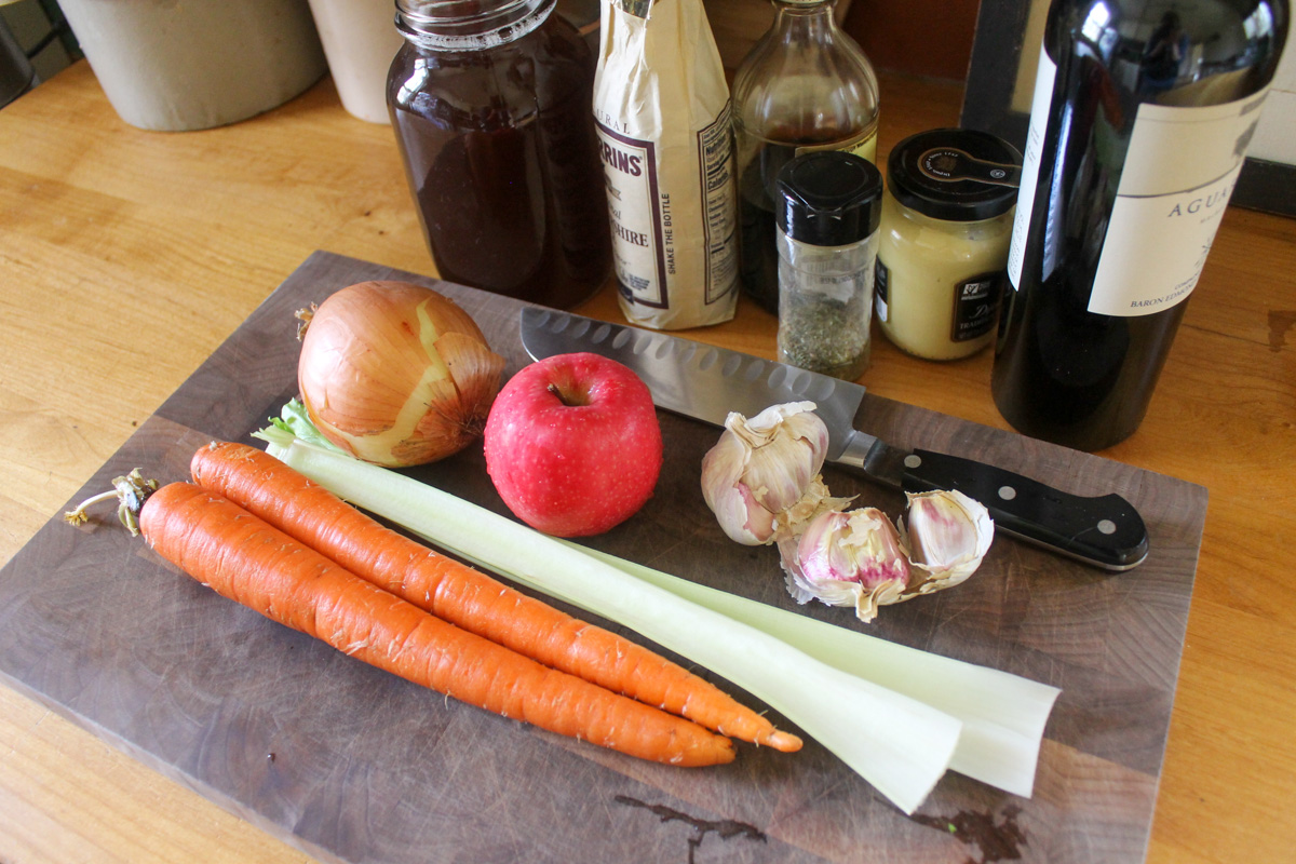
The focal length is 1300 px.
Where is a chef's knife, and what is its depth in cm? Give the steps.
Position in the image: (849, 447)
Endpoints: (523, 312), (1145, 551)
Apparent size = √((1145 - 523)² + (551 - 312)²) = 666 px
True size ≈ 28.7 cm
Distance from the camera = focal length · true size / apparent size = 1300 · 28.7 / 666 = 56.0 cm
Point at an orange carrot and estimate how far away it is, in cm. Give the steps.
Position in the image: (403, 629)
Endpoints: (144, 514), (719, 764)
Apparent size = √((719 - 144)² + (764 - 514)²) = 627 px
True size ≈ 24.5 cm
Distance from the camera = focal length · true size / apparent size = 1300 · 24.5 / 627 = 50.8 cm
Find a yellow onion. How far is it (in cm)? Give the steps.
Position in the image: (395, 372)
Endpoints: (302, 336), (488, 410)
Apparent size = √((488 - 302)² + (410 - 336)²) = 200 px
True size ≈ 8.5 cm
Distance from the camera = focal length · true size / apparent size = 1300 · 8.5 / 200 = 55.2 cm
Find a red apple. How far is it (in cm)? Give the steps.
Position in the image: (572, 444)
Endpoints: (570, 537), (577, 354)
Apparent size = √((577 - 570)² + (537 - 354)²) = 183 px
True size ≈ 7.2 cm
Distance from the camera = focal length · true size / apparent size = 1300 · 7.2 / 183 = 51.1 cm
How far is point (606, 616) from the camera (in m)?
0.51
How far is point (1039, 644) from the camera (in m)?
0.49
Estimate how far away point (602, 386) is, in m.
0.52
